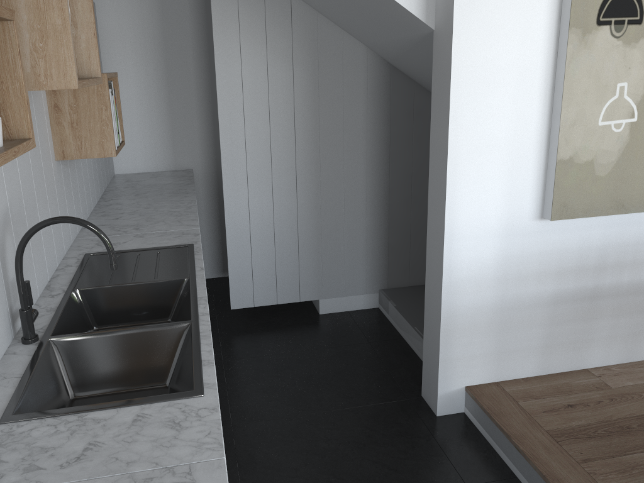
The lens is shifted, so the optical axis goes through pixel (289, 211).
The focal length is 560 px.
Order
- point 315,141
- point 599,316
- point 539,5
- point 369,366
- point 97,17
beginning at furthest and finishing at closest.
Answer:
1. point 97,17
2. point 315,141
3. point 369,366
4. point 599,316
5. point 539,5

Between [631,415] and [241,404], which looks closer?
[631,415]

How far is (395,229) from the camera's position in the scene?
3678 mm

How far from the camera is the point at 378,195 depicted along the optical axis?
11.8ft

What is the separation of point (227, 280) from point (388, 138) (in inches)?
68.0

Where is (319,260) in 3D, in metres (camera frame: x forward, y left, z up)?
(3.63, -0.20, -0.32)

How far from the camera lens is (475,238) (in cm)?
243

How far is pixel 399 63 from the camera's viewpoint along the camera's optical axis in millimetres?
3269

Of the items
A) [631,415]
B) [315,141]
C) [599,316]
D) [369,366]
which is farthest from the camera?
[315,141]

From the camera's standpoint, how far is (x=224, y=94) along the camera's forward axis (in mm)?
3253

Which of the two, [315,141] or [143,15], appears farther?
[143,15]

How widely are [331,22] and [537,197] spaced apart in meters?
1.58

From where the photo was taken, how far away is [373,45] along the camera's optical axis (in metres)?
3.21

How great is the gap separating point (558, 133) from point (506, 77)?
327 millimetres

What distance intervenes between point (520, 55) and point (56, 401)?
2.08 meters

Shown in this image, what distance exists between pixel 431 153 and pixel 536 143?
0.43 meters

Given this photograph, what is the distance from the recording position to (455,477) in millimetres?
2246

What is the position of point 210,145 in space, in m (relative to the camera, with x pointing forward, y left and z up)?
(4.17, 0.59, 0.50)

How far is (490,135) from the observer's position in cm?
232

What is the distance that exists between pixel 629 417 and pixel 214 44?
2744 millimetres

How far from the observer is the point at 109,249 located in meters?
1.58

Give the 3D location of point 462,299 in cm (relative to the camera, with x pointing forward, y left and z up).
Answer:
(250, -78, -39)

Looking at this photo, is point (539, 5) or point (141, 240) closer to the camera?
point (539, 5)
